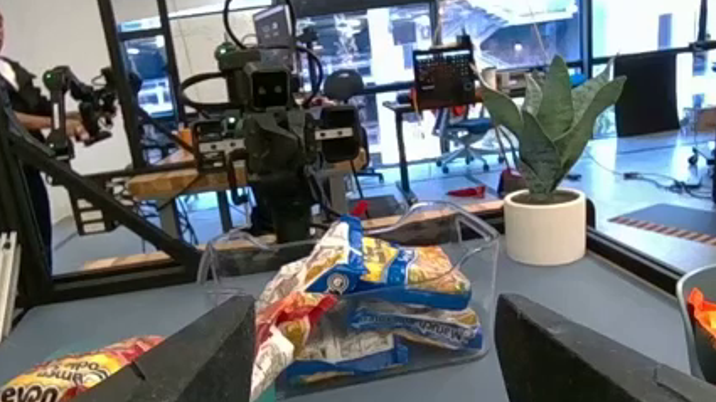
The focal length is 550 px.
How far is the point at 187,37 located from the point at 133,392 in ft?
15.014

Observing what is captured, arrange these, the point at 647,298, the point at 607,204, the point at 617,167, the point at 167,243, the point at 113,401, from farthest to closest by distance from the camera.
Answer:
the point at 617,167
the point at 607,204
the point at 167,243
the point at 647,298
the point at 113,401

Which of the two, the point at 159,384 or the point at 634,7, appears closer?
the point at 159,384

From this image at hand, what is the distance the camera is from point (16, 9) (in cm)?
284.6

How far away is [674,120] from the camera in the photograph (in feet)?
15.475

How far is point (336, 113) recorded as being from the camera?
632mm

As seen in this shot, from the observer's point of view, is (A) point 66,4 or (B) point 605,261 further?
(A) point 66,4

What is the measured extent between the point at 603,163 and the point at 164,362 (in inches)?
198.38

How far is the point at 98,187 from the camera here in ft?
2.338

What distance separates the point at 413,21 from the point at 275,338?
4609mm

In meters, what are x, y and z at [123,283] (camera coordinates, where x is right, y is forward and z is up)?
(-0.316, 0.724, -0.111)

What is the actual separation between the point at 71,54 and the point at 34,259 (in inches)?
101.82

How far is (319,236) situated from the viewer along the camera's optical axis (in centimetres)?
76.1

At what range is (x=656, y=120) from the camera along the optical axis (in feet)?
15.711

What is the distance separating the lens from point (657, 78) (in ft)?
15.373

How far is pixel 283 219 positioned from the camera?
74.6 cm

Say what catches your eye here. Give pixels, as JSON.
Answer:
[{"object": "clear bin", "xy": [374, 295]}]

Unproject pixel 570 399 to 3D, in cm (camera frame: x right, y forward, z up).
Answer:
(3.1, 8.0, -2.9)
